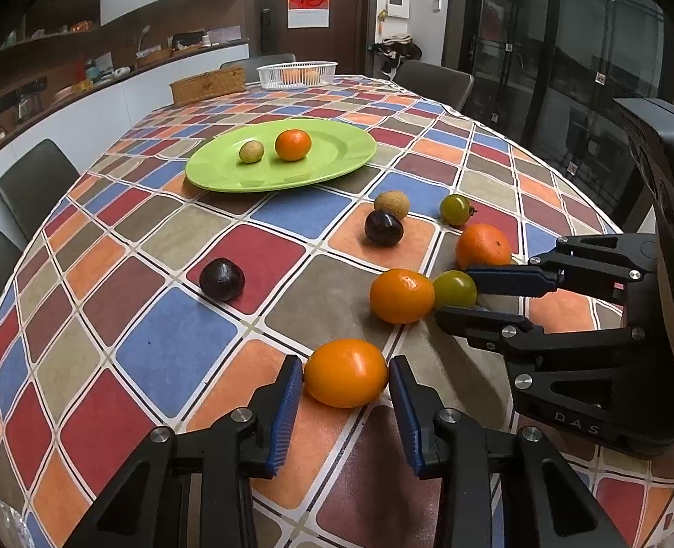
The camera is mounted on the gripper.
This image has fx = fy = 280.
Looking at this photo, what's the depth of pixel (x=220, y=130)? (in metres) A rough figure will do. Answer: 0.43 metres
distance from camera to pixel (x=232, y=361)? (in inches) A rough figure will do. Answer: 6 inches
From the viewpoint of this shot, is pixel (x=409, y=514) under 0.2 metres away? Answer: Yes
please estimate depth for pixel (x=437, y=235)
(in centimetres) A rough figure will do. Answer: 21 centimetres
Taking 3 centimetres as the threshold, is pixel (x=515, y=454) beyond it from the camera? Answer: Yes
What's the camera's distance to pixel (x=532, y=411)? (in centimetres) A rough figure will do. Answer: 7 centimetres
